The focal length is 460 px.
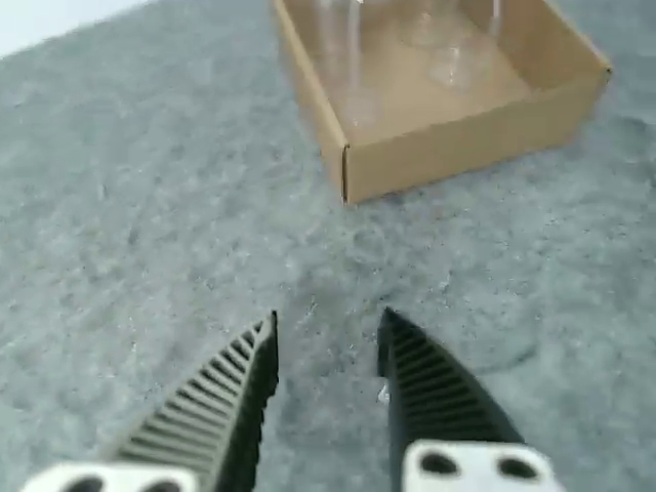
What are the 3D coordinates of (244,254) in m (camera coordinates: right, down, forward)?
(-0.043, 0.002, 0.242)

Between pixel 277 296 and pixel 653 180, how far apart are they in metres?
0.199

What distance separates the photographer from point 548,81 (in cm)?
26.8

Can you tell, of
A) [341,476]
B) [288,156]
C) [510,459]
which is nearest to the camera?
[510,459]

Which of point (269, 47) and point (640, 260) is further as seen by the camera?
point (269, 47)

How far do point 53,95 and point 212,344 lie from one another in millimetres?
219

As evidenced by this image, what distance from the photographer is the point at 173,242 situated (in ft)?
0.818

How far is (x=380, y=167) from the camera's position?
0.233 meters

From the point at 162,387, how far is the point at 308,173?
0.134 metres

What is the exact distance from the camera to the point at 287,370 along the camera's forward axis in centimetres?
21.2

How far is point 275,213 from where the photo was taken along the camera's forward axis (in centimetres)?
25.2

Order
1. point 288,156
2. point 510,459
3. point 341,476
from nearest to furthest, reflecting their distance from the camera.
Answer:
1. point 510,459
2. point 341,476
3. point 288,156

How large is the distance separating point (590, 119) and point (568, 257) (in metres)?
0.088

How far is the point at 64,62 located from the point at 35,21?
0.204ft

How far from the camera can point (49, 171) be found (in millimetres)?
282

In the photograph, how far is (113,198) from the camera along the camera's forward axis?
0.267m

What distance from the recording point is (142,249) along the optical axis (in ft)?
0.817

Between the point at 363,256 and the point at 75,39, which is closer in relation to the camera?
the point at 363,256

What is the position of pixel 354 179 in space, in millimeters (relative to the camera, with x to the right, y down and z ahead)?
(14, -36, 233)

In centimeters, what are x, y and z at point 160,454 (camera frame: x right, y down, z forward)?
(-2.8, 3.4, 7.8)

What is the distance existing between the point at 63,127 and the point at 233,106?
111 millimetres

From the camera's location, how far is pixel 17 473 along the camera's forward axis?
0.679 ft

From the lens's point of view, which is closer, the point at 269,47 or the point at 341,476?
the point at 341,476
